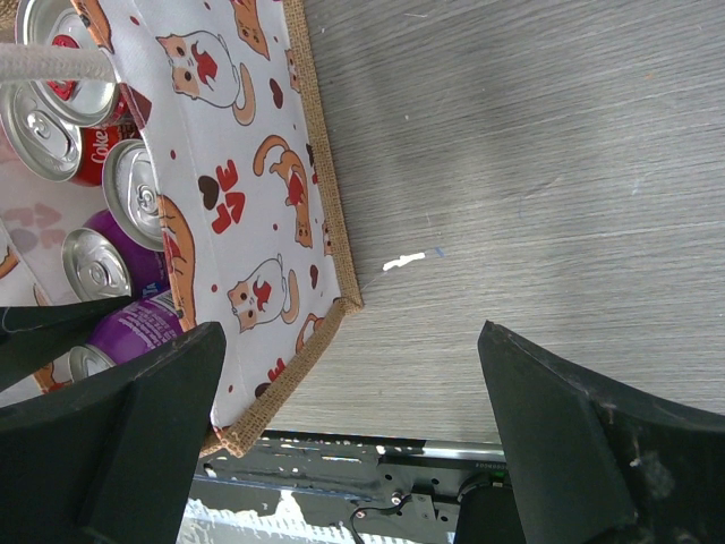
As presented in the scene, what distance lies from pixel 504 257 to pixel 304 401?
8.46 inches

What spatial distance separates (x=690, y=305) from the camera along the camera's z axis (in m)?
0.25

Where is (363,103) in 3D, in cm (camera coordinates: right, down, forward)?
(0.4, -10.6, 27.2)

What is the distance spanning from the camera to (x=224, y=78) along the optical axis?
0.645ft

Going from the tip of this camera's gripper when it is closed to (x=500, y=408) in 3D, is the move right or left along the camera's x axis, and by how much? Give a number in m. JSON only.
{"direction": "right", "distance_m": 0.044}

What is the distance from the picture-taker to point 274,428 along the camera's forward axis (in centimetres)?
41.7

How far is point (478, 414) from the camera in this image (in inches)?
12.96

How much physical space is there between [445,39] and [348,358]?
9.10 inches

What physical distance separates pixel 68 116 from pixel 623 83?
260 millimetres

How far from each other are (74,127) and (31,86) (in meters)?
0.03

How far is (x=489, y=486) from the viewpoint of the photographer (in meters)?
0.32

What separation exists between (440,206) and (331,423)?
215 mm

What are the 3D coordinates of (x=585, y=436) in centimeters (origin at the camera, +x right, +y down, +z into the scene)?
(4.2, 3.0, 8.2)

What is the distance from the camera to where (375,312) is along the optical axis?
327mm

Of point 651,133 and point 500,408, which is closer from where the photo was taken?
point 500,408

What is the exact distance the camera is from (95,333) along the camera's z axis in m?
0.21

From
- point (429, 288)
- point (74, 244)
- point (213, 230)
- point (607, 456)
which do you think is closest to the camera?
point (607, 456)

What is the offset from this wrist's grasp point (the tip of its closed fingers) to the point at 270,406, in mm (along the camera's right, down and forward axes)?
(-41, 46, 72)

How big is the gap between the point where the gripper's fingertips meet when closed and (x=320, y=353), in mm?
126

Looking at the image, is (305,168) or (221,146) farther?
(305,168)

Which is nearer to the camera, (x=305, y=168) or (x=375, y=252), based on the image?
(x=305, y=168)

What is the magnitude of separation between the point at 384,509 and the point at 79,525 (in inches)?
14.71

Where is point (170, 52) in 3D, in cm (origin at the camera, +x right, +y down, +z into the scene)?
(-7.0, -8.5, 16.7)

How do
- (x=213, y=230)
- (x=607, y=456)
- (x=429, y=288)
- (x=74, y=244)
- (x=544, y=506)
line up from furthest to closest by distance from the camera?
(x=429, y=288) → (x=74, y=244) → (x=213, y=230) → (x=544, y=506) → (x=607, y=456)

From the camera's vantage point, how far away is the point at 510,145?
252mm

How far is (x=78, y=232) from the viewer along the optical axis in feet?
0.80

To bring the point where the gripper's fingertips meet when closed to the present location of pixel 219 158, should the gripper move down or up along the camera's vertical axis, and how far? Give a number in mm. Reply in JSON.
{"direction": "up", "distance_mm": 69}
